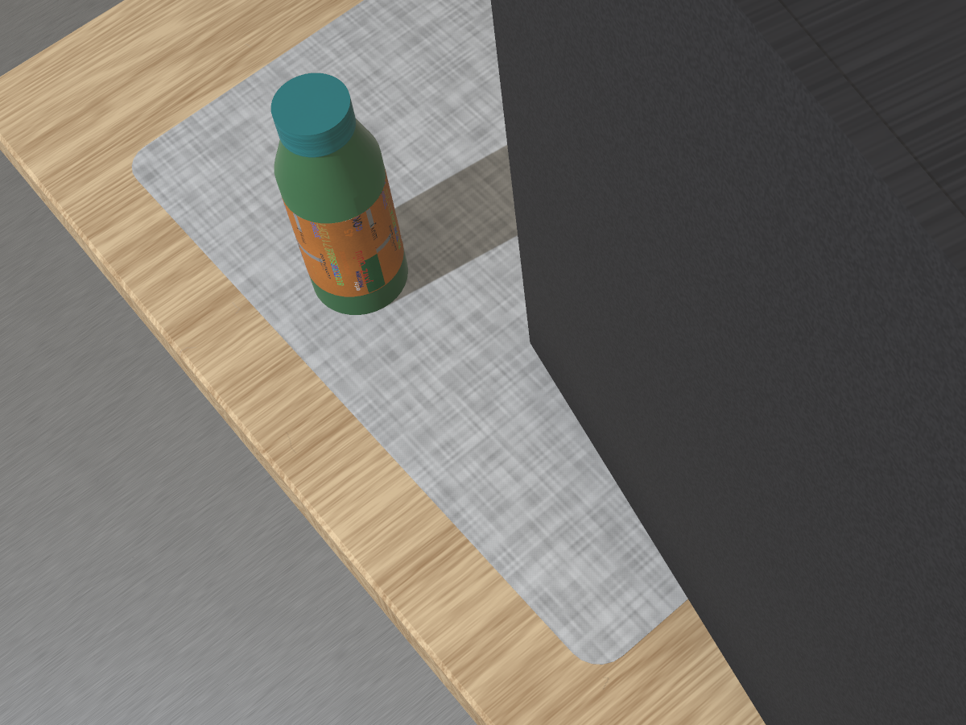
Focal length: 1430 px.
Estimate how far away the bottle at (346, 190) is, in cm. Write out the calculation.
True size: about 4.1 cm
Edges: (287, 210), (386, 177)
Apparent size = sqrt((386 - 287)^2 + (210 - 177)^2) = 104 px
Distance = focal length * true size / apparent size = 1430 * 4.1 / 104 = 56.4 cm
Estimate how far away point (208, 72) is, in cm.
70.2
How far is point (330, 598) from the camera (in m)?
1.538
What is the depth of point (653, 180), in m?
0.369
